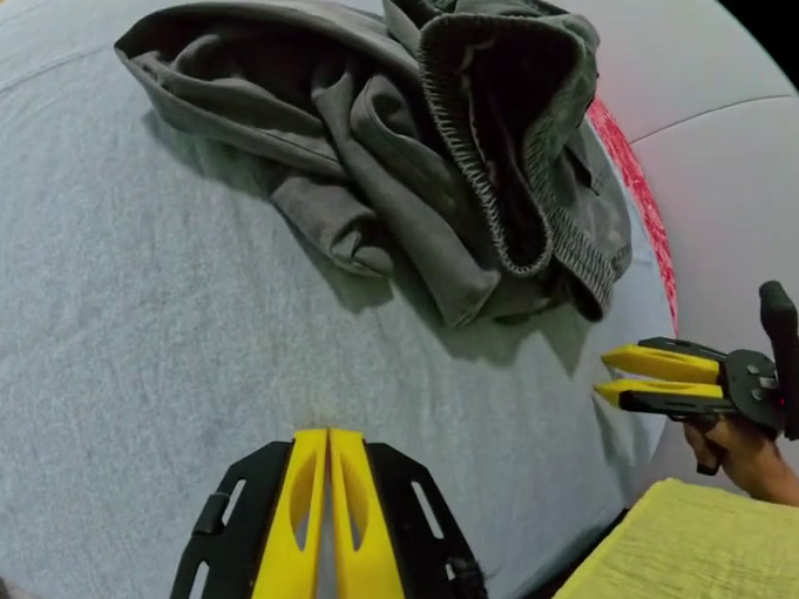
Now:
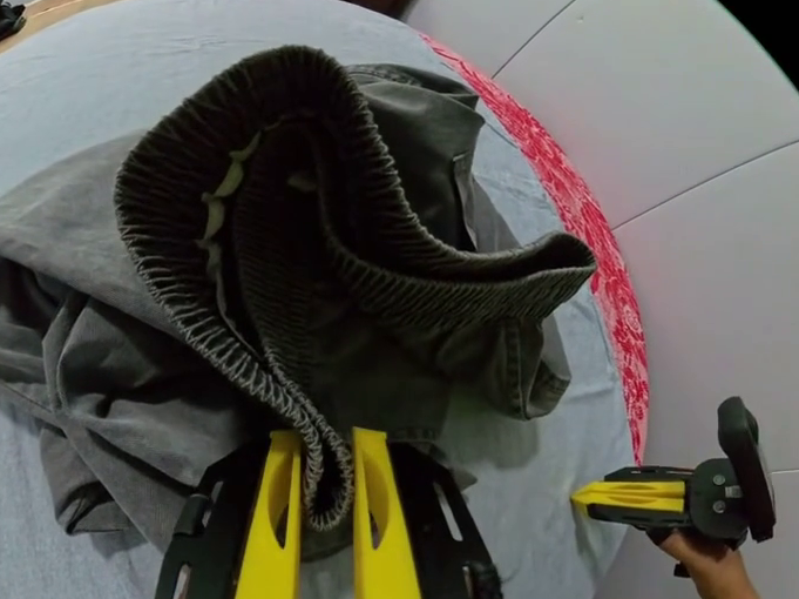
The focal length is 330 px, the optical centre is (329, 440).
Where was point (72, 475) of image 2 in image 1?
[348, 209]
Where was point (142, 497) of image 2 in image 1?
[433, 226]
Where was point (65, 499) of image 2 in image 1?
[344, 229]
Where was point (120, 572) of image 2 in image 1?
[367, 332]
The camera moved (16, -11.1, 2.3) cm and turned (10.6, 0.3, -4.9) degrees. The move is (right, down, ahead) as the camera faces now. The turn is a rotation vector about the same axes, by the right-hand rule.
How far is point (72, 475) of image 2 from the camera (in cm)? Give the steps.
Same point in image 1: (348, 209)
Lens distortion: too large to triangulate
Estimated depth ~ 14.9 cm
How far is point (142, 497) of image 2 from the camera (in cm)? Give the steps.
Same point in image 1: (433, 226)
Lens distortion: too large to triangulate
Estimated depth ~ 15.1 cm
